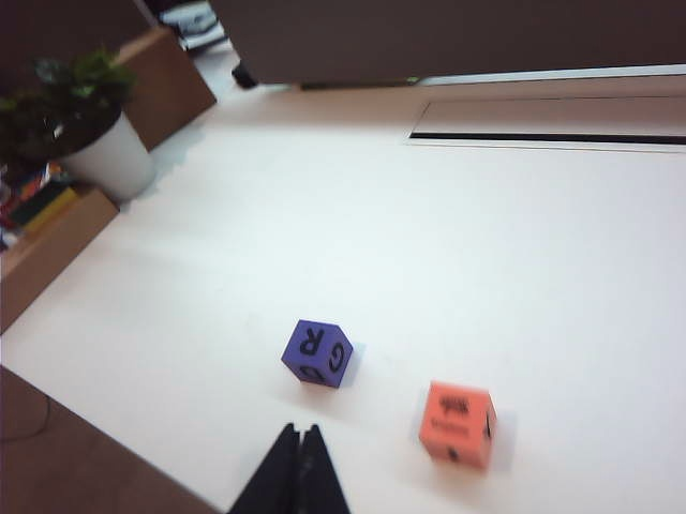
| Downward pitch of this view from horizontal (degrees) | 44 |
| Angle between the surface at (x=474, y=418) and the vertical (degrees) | 88 |
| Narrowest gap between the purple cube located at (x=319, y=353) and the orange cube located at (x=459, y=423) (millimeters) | 111 |
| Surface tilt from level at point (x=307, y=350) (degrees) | 1 |
